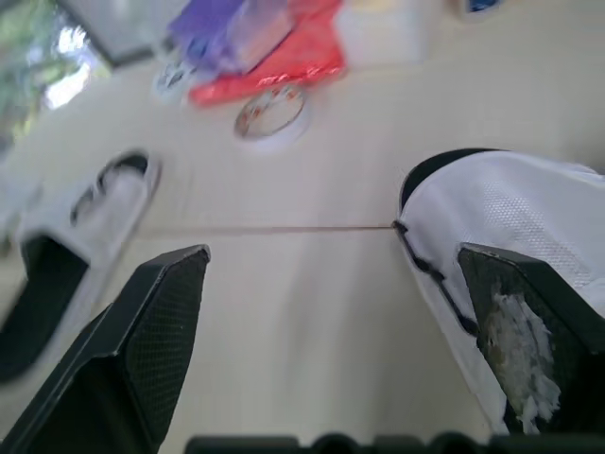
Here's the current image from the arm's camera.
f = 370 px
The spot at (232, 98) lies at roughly 44 centimeters from the camera.
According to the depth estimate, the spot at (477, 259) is 9 centimeters from the camera.
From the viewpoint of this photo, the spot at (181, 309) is 8 centimeters away.
